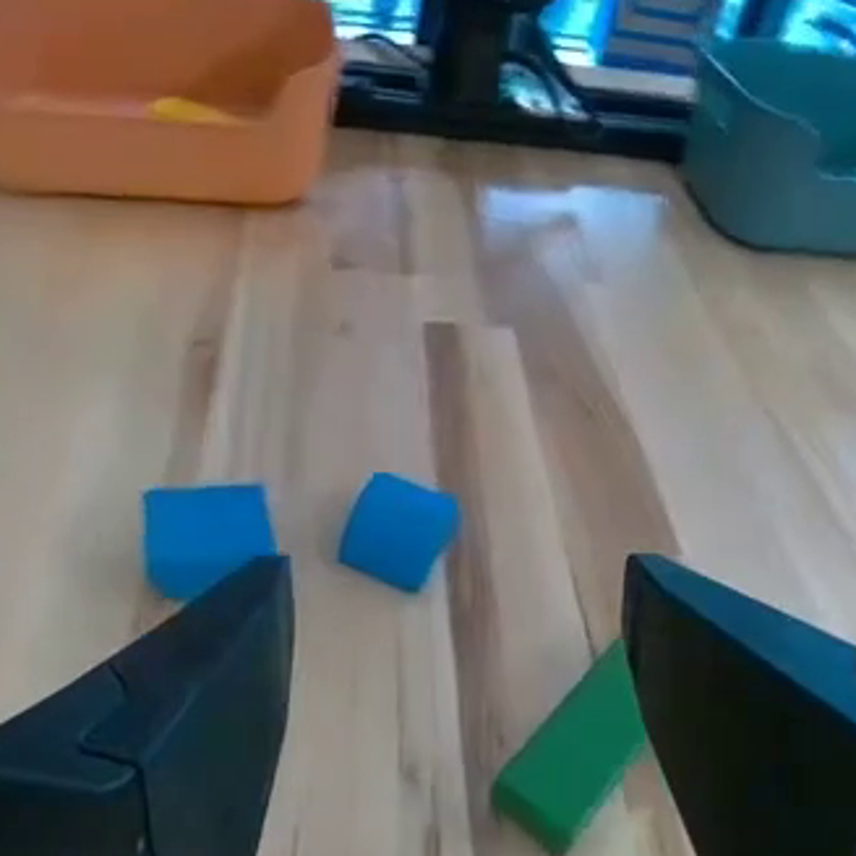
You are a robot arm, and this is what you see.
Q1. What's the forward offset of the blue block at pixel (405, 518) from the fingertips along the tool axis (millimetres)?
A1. The blue block at pixel (405, 518): 158 millimetres.

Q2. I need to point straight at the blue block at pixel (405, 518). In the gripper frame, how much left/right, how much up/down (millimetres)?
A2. You'd move 6 millimetres to the left and 66 millimetres down.

